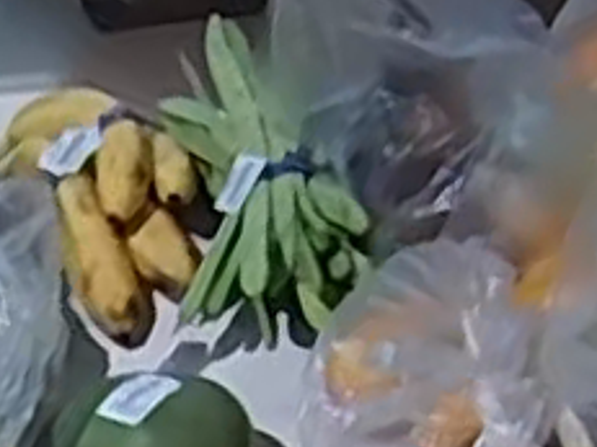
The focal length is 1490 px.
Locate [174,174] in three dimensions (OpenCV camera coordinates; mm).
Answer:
(-80, -32, 977)

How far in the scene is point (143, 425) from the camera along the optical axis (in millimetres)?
782

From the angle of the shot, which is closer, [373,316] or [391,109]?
[373,316]

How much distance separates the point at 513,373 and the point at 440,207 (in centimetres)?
19.3

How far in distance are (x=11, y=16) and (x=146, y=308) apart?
2.004 meters

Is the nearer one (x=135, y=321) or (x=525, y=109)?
(x=525, y=109)

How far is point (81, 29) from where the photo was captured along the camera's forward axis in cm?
286.0

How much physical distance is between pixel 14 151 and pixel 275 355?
0.253 meters

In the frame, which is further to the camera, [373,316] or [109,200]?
[109,200]

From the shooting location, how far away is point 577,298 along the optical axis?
0.772m

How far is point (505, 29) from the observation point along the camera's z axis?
31.83 inches

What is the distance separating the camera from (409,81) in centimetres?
90.3

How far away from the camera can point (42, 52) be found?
2796mm

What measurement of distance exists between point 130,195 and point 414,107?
0.190m

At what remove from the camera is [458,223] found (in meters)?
0.876

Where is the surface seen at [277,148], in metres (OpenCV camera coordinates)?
(-0.013, -0.048, 0.967)

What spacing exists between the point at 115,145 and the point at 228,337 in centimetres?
15.1

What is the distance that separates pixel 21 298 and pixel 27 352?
0.094ft

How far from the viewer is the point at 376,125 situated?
94.7 centimetres

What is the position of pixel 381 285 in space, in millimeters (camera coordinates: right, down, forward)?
(45, 33, 802)

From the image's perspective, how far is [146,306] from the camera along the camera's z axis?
937 millimetres
